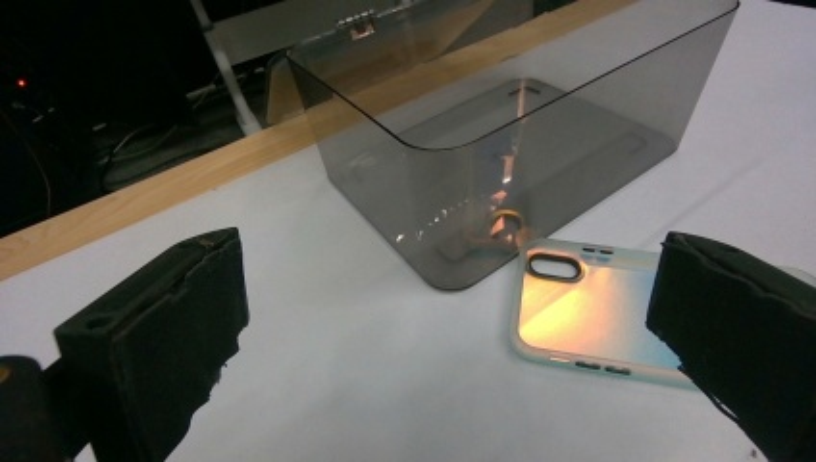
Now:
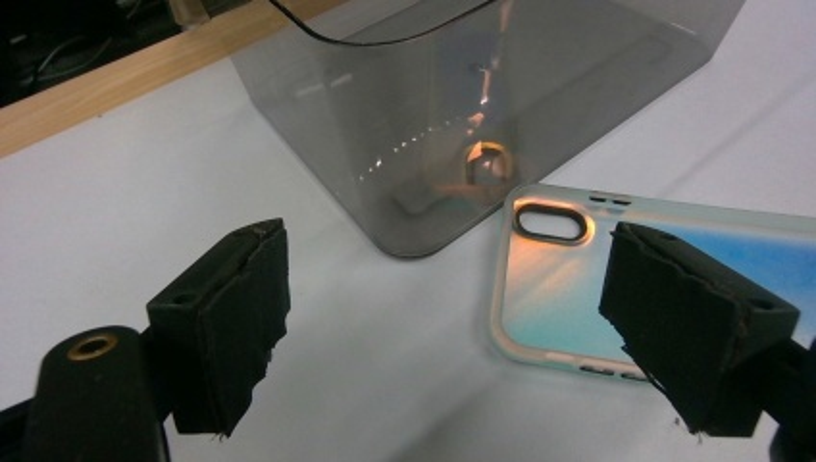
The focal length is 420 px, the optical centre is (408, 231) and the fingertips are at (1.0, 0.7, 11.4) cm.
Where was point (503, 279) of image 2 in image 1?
[519, 304]
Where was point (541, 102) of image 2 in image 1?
[545, 181]
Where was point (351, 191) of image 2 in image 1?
[409, 243]
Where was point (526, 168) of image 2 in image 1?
[536, 228]
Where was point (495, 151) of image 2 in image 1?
[513, 216]
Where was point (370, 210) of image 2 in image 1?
[422, 257]
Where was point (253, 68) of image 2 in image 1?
[333, 153]
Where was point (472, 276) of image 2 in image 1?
[497, 302]
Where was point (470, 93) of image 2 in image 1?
[495, 175]
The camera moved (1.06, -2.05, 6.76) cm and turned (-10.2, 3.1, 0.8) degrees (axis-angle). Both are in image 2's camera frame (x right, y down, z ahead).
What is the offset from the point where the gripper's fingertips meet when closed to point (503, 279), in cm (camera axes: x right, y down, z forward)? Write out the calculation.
Match in image 1: (519, 304)
Lens distortion: small
Without the rotation = (519, 304) rotated by (10.2, -3.1, -0.8) degrees = (494, 227)
Shift in y = 227 - 279 = -52 px
Pixels from centre = 227 - 231 = -4 px
Depth = (focal length * move down - pixels from centre * move ahead) / shift = (420 * (-2.05) - (-4) * 6.76) / (-52) = (-861 - (-27.04)) / (-52) = -833.96 / (-52) = 16.0 cm
Right of the camera = (x - centre x) * depth / focal length = (503 - 408) * 16.0 / 420 = 3.6 cm
Down from the camera = (y - centre y) * depth / focal length = (279 - 231) * 16.0 / 420 = 1.8 cm
Offset = (right, down, depth) - fingertips = (3.6, 1.8, 16.0) - (1.0, 0.7, 11.4) = (2.6, 1.1, 4.6) cm
Between the fingers? no
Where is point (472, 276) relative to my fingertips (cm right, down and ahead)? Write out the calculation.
Match in image 1: (497, 302)
Lens distortion: small
Without the rotation = (497, 302) rotated by (10.2, -3.1, -0.8) degrees = (473, 225)
Shift in y = 225 - 276 = -51 px
Pixels from centre = 225 - 231 = -6 px
Depth = (focal length * move down - pixels from centre * move ahead) / shift = (420 * (-2.05) - (-6) * 6.76) / (-51) = (-861 - (-40.56)) / (-51) = -820.44 / (-51) = 16.1 cm
Right of the camera = (x - centre x) * depth / focal length = (472 - 408) * 16.1 / 420 = 2.5 cm
Down from the camera = (y - centre y) * depth / focal length = (276 - 231) * 16.1 / 420 = 1.7 cm
Offset = (right, down, depth) - fingertips = (2.5, 1.7, 16.1) - (1.0, 0.7, 11.4) = (1.5, 1.0, 4.7) cm
Between the fingers? no
